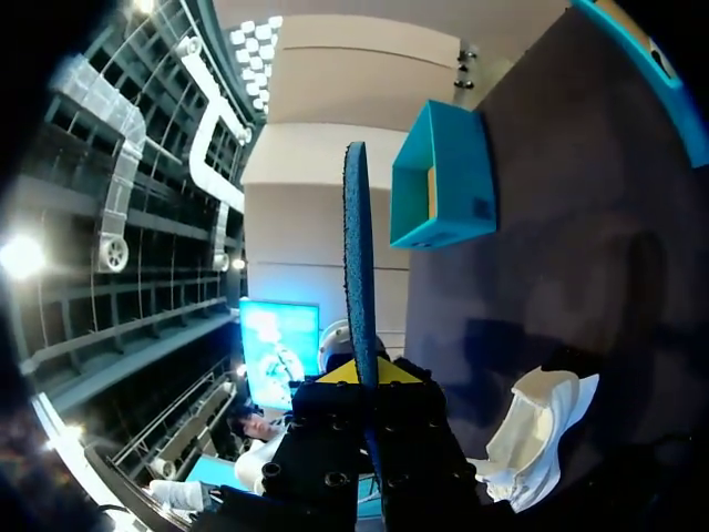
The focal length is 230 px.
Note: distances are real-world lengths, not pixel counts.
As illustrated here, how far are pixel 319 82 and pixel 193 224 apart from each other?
4.975 m

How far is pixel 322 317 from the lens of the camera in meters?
2.063

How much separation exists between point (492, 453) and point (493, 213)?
42.4 cm

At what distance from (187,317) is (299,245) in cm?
517.9

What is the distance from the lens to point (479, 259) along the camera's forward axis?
481 mm

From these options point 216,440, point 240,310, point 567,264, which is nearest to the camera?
point 567,264

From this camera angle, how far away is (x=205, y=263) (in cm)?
513.9

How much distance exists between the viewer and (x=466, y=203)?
40.3cm

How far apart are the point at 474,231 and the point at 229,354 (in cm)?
738.0

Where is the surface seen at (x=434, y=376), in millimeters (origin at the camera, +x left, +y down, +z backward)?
(-203, 323, -659)

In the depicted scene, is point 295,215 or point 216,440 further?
point 216,440

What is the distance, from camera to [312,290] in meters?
2.008

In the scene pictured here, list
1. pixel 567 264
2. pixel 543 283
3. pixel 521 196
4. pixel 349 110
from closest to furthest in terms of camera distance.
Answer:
pixel 567 264
pixel 543 283
pixel 521 196
pixel 349 110

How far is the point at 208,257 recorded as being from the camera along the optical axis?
16.938 ft

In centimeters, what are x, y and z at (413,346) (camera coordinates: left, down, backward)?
(-17.3, 29.0, -87.8)

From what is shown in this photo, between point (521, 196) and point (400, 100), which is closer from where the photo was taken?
point (521, 196)

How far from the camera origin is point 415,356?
2.764 feet

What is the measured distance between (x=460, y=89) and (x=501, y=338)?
2.406 meters

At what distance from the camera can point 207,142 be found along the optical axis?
355.3 centimetres

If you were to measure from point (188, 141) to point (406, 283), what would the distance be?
16.419ft

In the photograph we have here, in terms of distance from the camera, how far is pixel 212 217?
5.042m

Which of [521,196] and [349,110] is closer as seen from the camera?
[521,196]

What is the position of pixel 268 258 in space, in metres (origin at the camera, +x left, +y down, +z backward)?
(0.876, -0.121, -1.886)
